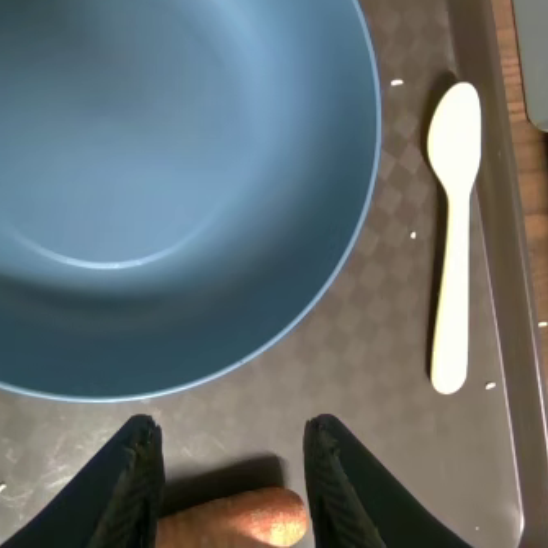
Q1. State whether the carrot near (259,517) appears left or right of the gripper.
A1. right

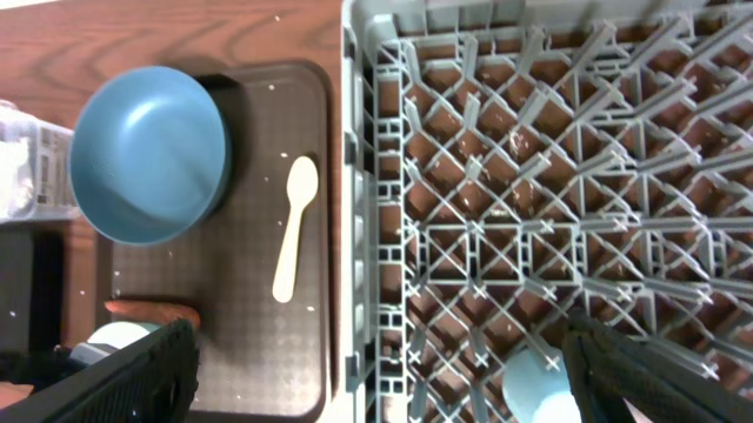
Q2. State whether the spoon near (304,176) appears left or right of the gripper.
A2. left

